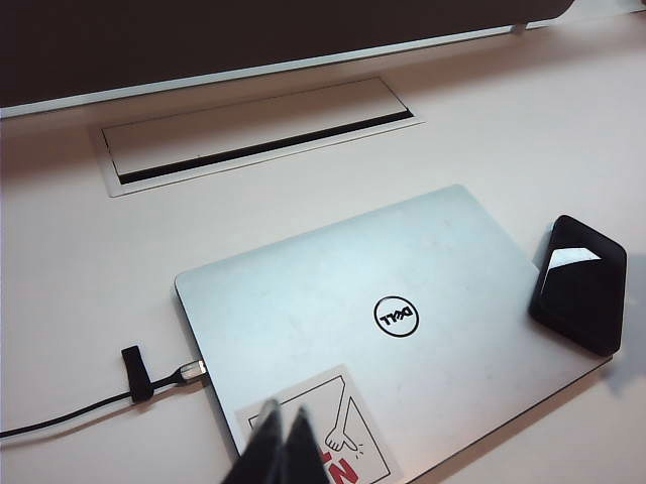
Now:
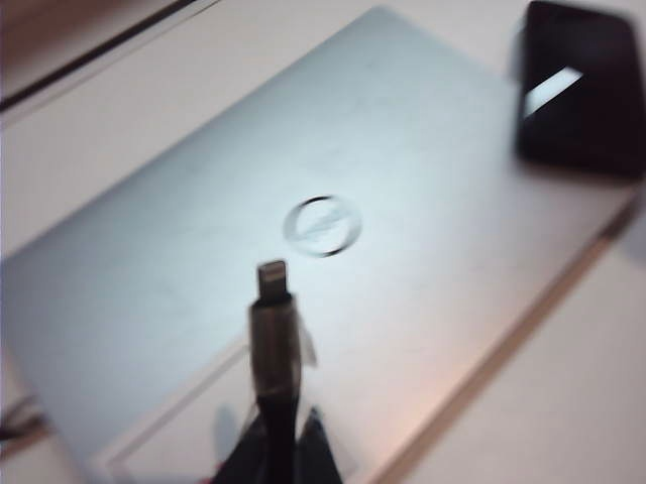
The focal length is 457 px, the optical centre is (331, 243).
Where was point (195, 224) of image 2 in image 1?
[318, 287]
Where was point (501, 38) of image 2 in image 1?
[536, 232]
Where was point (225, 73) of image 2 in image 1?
[349, 192]
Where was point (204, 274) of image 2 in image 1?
[318, 321]
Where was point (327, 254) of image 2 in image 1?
[396, 335]
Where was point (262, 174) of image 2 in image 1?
[366, 270]
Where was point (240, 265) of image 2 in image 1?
[342, 324]
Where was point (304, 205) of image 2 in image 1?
[387, 298]
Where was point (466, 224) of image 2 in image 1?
[488, 347]
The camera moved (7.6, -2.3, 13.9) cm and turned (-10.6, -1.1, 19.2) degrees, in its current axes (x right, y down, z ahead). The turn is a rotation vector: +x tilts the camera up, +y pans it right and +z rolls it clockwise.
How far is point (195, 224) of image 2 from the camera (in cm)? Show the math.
Match in image 1: (318, 287)
Lens distortion: small
With the camera's turn undone = (318, 287) rotated by (10.6, 1.1, -19.2) degrees = (328, 204)
Shift in x = 328 - 195 = 133 px
Pixels from centre = 328 - 331 = -3 px
Depth = (focal length * move right - pixels from centre * move ahead) / shift = (457 * 7.6 - (-3) * 13.9) / 133 = (3473.2 - (-41.7)) / 133 = 3514.9 / 133 = 26.4 cm
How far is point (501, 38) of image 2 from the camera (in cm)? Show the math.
Match in image 1: (536, 232)
Lens distortion: small
With the camera's turn undone = (536, 232) rotated by (10.6, 1.1, -19.2) degrees = (524, 75)
Shift in y = 75 - 38 = 37 px
Pixels from centre = 75 - 243 = -168 px
Depth = (focal length * move down - pixels from centre * move ahead) / shift = (457 * (-2.3) - (-168) * 13.9) / 37 = (-1051.1 - (-2335.2)) / 37 = 1284.1 / 37 = 34.7 cm
